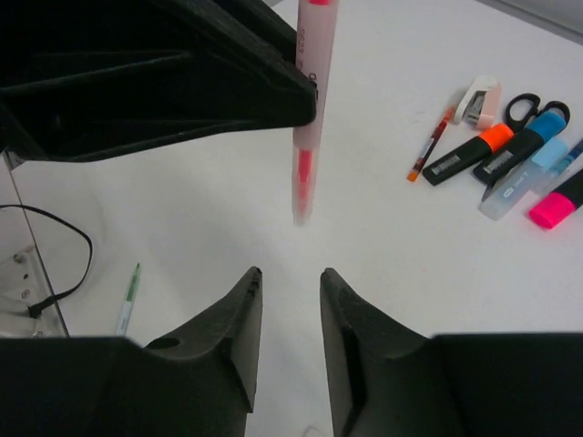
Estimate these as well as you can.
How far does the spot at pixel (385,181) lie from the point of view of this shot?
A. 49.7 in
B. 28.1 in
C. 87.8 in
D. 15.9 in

D

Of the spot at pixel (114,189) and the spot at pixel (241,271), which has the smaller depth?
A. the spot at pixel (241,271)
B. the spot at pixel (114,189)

A

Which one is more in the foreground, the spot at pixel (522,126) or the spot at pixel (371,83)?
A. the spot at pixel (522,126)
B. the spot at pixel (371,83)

A

